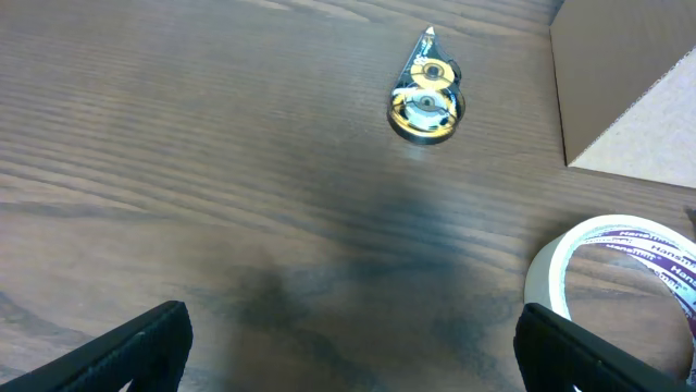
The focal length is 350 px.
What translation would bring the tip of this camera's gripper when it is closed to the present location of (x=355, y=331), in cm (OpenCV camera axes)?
(0.3, 3.0, 7.1)

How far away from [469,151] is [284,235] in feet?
0.398

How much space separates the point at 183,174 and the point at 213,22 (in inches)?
5.16

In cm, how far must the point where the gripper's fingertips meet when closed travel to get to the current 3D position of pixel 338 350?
7.7

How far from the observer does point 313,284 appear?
0.176 meters

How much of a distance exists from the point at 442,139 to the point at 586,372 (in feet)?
0.535

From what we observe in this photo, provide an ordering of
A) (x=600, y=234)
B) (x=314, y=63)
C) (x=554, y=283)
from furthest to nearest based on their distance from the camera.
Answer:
(x=314, y=63) → (x=600, y=234) → (x=554, y=283)

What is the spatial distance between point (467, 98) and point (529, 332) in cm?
18.1

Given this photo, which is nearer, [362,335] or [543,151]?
[362,335]

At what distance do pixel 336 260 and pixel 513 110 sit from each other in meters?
0.155

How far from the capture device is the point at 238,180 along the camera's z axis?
0.201 m

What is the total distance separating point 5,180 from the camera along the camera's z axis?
195mm

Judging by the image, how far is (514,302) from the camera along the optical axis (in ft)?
0.575

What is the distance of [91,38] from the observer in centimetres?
24.7

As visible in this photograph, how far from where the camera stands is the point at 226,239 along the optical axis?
0.605ft

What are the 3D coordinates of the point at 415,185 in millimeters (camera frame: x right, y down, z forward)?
(37, -6, 204)

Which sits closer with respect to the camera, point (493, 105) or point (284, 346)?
point (284, 346)

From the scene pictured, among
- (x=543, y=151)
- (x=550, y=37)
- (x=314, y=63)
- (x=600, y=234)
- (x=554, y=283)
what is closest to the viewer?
(x=554, y=283)

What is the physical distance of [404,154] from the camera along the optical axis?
213mm

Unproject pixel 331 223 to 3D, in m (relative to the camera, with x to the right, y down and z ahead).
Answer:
(-0.011, 0.015, 0.191)

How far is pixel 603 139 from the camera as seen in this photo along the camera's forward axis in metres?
0.182

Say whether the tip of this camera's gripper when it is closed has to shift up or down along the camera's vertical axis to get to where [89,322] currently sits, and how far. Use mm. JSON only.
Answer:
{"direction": "down", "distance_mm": 25}

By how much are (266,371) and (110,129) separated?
0.171 m

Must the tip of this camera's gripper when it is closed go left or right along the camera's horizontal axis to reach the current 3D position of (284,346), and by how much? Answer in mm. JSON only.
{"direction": "left", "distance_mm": 30}

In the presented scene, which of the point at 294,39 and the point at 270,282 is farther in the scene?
the point at 294,39

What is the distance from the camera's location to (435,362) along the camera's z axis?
16.2cm

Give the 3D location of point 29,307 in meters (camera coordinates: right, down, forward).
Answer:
(-0.152, 0.052, 0.165)
